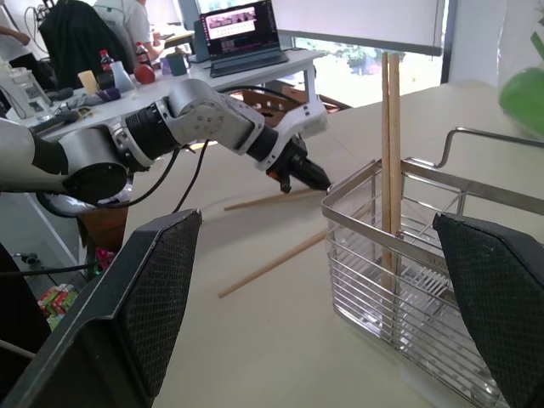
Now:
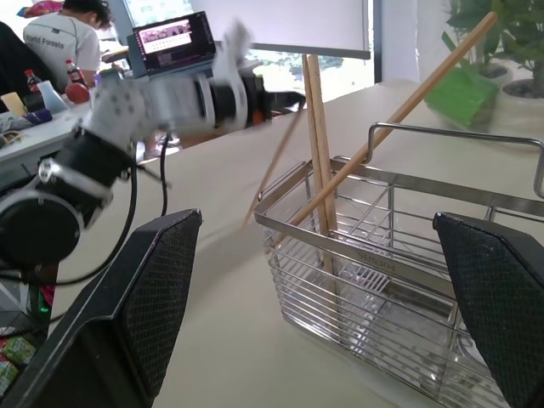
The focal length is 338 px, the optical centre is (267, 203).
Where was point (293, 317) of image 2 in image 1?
[344, 311]
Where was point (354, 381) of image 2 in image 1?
[401, 381]
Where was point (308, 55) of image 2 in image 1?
[391, 54]
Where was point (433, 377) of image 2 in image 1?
[489, 390]
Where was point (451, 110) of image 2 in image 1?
[531, 117]
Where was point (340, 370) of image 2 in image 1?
[387, 368]
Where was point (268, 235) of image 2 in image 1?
[331, 228]
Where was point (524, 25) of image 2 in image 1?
out of view
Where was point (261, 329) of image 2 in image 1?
[310, 318]
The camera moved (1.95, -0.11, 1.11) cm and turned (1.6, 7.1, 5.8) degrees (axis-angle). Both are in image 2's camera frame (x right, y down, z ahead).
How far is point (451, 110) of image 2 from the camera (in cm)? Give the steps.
Same point in image 1: (531, 117)
Lens distortion: small
Corrected for the turn = (531, 117) rotated by (-1.6, -7.1, -5.8) degrees = (459, 112)
Disparity in x = 459 - 451 = 8 px, too small to triangulate
Depth ≈ 53.6 cm
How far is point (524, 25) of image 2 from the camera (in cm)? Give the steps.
Same point in image 1: out of view, so can't triangulate
Depth ≈ 43.2 cm
